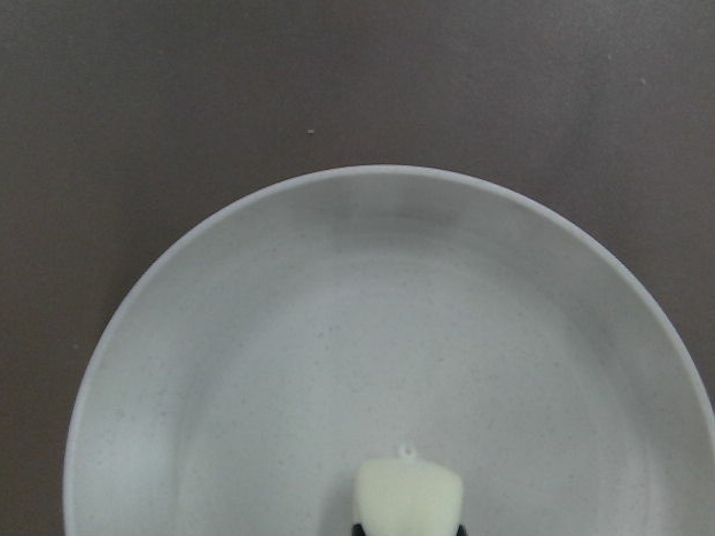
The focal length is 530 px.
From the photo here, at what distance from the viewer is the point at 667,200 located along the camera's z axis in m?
0.181

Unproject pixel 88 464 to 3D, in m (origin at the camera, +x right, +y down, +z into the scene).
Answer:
(-0.087, 0.063, 0.172)

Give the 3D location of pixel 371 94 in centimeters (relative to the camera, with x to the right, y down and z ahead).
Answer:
(0.5, -6.4, 19.5)

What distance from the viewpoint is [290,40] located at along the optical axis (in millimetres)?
199

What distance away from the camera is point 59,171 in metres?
0.205

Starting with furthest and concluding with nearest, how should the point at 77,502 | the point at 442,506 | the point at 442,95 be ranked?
the point at 442,95, the point at 77,502, the point at 442,506

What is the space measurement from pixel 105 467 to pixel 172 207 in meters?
0.093

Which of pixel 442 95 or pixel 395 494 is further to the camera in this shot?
pixel 442 95

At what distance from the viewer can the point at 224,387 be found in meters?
0.189

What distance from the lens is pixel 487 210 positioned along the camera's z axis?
0.168m

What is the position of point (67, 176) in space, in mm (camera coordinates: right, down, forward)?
(-112, -35, 205)

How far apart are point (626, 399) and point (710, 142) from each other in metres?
0.093

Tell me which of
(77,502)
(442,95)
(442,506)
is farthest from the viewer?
(442,95)

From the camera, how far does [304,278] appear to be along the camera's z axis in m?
0.188

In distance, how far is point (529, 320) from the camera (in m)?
0.178

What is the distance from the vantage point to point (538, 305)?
0.177 metres

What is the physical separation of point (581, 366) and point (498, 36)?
120 mm

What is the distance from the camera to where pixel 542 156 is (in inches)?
7.35

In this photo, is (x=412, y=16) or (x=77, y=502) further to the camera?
(x=412, y=16)

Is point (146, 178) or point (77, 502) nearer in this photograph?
point (77, 502)

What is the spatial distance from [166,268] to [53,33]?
11.6 cm

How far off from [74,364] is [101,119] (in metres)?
0.094

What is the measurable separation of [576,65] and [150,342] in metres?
0.177
